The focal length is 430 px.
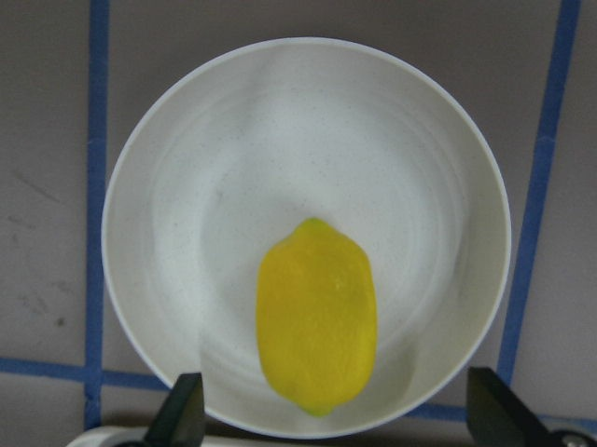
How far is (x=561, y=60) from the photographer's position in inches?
8.50

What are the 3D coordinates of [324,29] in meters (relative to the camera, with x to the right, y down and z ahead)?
(0.012, -0.097, 0.216)

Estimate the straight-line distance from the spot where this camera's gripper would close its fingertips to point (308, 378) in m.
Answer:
0.028

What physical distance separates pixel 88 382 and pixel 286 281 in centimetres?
15.6

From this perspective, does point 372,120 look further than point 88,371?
No

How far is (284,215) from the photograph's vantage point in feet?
0.754

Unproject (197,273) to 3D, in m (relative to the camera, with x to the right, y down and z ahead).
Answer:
(-0.056, 0.027, 0.236)

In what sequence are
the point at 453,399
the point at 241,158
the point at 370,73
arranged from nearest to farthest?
the point at 370,73 < the point at 241,158 < the point at 453,399

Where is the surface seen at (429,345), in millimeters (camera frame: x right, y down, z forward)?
(69, 65, 231)

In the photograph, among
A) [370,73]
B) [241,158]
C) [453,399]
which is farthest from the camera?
[453,399]

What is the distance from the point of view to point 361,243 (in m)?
0.232

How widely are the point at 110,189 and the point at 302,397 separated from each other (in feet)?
0.425

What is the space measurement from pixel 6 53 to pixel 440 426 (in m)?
0.315

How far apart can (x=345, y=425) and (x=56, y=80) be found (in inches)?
9.23

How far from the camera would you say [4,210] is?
0.778 ft

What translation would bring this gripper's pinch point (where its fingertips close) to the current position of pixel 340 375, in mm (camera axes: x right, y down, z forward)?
(5, 7, 23)

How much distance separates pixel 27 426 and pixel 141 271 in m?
0.134

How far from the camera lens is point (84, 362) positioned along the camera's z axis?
9.95 inches

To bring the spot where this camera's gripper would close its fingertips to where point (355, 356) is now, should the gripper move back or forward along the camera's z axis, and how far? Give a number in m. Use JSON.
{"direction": "forward", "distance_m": 0.022}

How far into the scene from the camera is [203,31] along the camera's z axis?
0.715 ft

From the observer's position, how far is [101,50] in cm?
22.1

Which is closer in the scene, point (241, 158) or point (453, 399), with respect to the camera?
point (241, 158)

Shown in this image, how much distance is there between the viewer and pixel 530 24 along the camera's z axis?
0.213 meters

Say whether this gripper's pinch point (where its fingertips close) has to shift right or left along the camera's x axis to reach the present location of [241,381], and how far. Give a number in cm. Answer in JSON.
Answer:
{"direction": "left", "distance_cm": 4.5}

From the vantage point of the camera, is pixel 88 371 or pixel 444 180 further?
pixel 88 371

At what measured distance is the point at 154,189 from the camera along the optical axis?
0.221 meters
